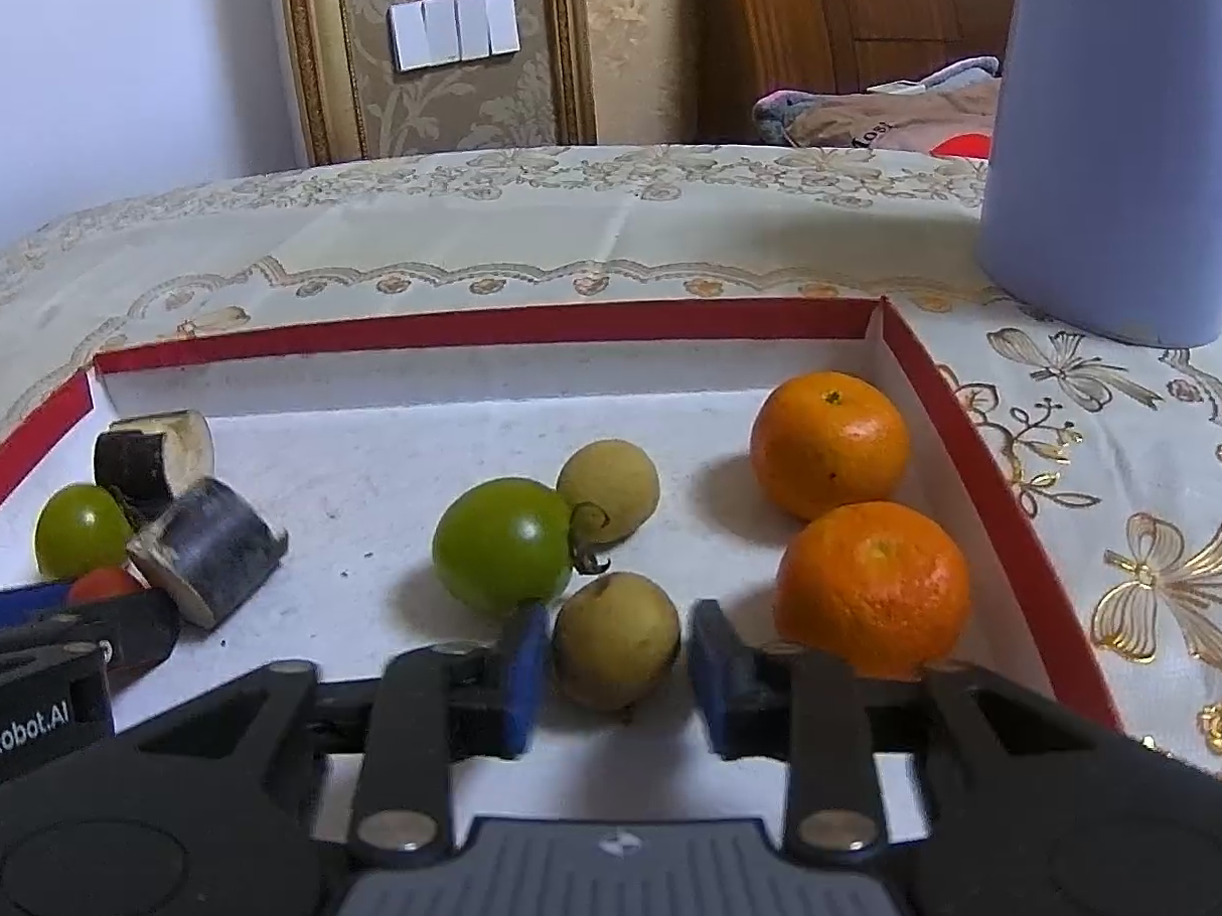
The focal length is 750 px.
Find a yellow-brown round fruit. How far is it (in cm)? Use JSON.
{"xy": [614, 641], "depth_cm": 14.6}
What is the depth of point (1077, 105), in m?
0.26
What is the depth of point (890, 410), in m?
0.19
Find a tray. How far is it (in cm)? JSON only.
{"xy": [350, 433], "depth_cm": 25.4}
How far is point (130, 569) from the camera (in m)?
0.19
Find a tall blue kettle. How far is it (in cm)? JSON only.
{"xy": [1128, 182], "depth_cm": 26.0}
